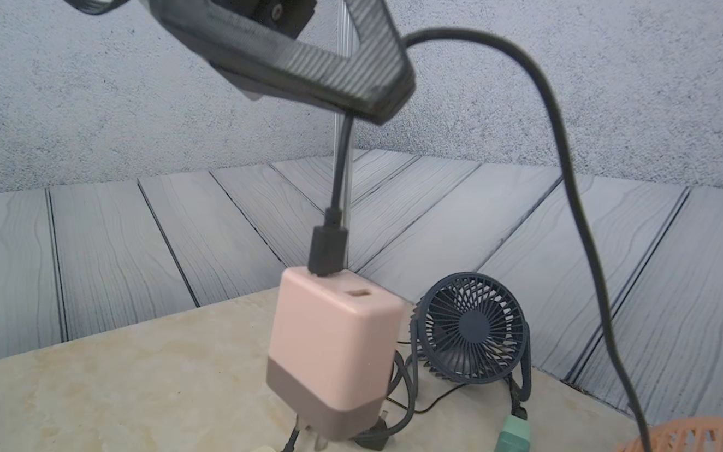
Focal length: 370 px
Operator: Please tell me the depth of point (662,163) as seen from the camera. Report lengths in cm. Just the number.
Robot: 46.7
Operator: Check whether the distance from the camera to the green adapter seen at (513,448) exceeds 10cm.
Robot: yes
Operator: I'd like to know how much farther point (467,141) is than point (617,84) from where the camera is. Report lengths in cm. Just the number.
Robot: 14.5
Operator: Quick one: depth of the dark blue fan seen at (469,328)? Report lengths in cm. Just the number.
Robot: 45.1
